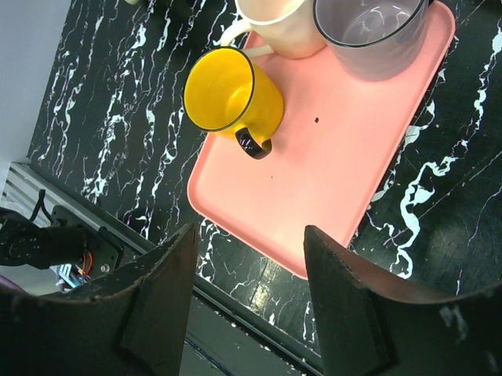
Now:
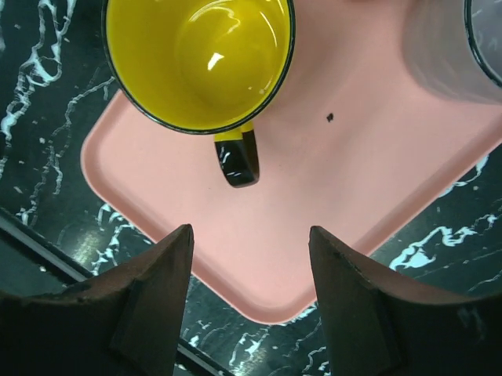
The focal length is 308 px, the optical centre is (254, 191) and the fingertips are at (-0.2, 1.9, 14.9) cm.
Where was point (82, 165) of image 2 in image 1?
[188, 196]
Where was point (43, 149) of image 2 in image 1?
[170, 198]
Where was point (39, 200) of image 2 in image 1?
[168, 231]
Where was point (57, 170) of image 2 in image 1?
[177, 208]
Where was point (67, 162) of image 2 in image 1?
[181, 201]
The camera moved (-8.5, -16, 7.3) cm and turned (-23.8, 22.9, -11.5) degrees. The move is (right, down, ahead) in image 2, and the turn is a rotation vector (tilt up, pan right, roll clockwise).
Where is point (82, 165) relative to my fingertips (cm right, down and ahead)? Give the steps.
Same point in image 1: (188, 196)
Lens distortion: small
Corrected for the turn = (188, 196) rotated by (23.8, -22.9, 11.5) degrees = (37, 13)
Shift in y = 13 - 165 = -152 px
Pixels from centre = 13 - 191 = -178 px
Depth = (focal length * move down - pixels from centre * move ahead) / shift = (308 * (-16) - (-178) * 7.3) / (-152) = (-4928 - (-1299.4)) / (-152) = -3628.6 / (-152) = 23.9 cm
Right of the camera = (x - centre x) * depth / focal length = (82 - 254) * 23.9 / 308 = -13.3 cm
Down from the camera = (y - centre y) * depth / focal length = (165 - 191) * 23.9 / 308 = -2.0 cm
From the fingertips = (right, down, depth) - fingertips = (-13.3, -2.0, 23.9) - (-0.2, 1.9, 14.9) = (-13.1, -3.9, 9.0) cm
If I closed now, would that point be between the fingertips? no
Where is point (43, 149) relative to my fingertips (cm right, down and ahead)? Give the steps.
Same point in image 1: (170, 198)
Lens distortion: small
Corrected for the turn = (170, 198) rotated by (23.8, -22.9, 11.5) degrees = (7, 7)
Shift in y = 7 - 149 = -142 px
Pixels from centre = 7 - 191 = -184 px
Depth = (focal length * move down - pixels from centre * move ahead) / shift = (308 * (-16) - (-184) * 7.3) / (-142) = (-4928 - (-1343.2)) / (-142) = -3584.8 / (-142) = 25.2 cm
Right of the camera: about -17.4 cm
Down from the camera: about -3.5 cm
From the fingertips = (right, down, depth) - fingertips = (-17.4, -3.5, 25.2) - (-0.2, 1.9, 14.9) = (-17.2, -5.4, 10.3) cm
If I closed now, would that point be between the fingertips? no
